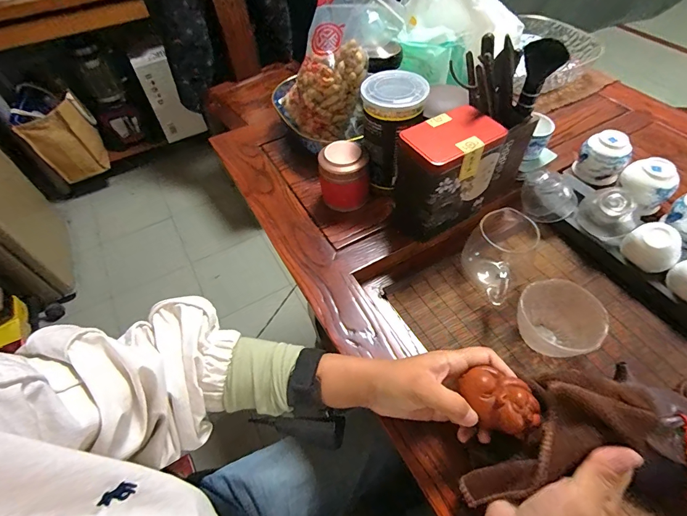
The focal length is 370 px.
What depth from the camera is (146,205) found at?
65.65 inches

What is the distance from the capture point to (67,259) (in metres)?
1.547

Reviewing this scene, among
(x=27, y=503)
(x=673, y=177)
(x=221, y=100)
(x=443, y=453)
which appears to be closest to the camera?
(x=27, y=503)

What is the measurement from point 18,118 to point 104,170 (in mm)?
333

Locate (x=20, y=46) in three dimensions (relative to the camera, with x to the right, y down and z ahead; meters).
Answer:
(-1.113, -0.727, 1.277)

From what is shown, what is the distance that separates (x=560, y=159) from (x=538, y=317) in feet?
1.051

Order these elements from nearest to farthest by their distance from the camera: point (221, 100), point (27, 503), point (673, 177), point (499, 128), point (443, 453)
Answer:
1. point (27, 503)
2. point (443, 453)
3. point (499, 128)
4. point (673, 177)
5. point (221, 100)

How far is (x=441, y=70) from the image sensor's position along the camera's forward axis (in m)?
0.581

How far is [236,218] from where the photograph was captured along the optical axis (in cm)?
158.9

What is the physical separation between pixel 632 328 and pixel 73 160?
1.929m

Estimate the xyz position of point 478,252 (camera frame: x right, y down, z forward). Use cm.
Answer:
(19.3, -0.8, 52.9)

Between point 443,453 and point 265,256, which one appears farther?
point 265,256

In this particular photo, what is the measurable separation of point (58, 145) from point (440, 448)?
1802 mm

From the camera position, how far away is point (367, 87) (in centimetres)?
48.7

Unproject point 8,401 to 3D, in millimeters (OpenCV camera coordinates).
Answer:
(-199, 85, 220)

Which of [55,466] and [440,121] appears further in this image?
[440,121]

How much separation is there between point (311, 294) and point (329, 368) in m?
0.129

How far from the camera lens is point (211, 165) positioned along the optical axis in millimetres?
1761

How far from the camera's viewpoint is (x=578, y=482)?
0.268 m

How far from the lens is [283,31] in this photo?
1479 mm

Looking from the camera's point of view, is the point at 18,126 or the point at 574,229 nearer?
the point at 574,229

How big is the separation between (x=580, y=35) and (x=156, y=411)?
1001mm

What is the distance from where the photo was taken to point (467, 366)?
1.137 feet
